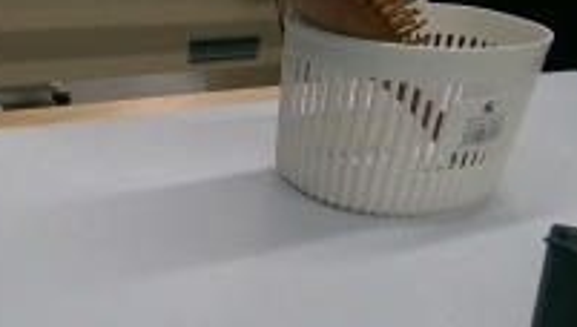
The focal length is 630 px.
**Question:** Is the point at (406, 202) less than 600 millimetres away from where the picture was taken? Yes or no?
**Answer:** Yes.

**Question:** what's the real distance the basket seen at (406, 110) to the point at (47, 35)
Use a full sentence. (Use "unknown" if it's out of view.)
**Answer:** The distance separating the basket seen at (406, 110) and the point at (47, 35) is roughly 1288 millimetres.

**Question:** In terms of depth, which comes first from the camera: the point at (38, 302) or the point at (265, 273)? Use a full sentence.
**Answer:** Of the point at (38, 302) and the point at (265, 273), nearest the camera position is the point at (38, 302).

